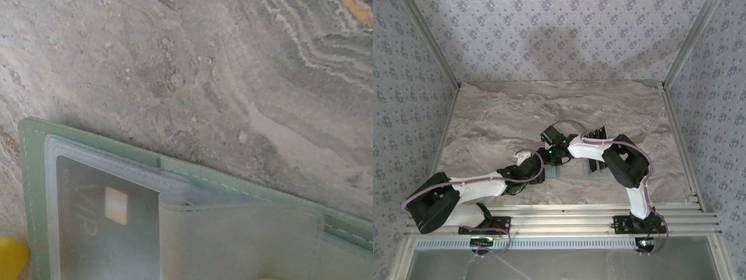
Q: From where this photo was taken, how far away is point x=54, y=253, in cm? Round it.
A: Roughly 13 centimetres.
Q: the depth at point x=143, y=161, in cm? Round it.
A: Roughly 10 centimetres.
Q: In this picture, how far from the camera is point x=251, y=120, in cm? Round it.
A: Roughly 9 centimetres.
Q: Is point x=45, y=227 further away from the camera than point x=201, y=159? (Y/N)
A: Y.
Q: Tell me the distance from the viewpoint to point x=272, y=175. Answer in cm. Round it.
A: Roughly 9 centimetres.
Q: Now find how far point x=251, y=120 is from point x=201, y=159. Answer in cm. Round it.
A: Roughly 2 centimetres.
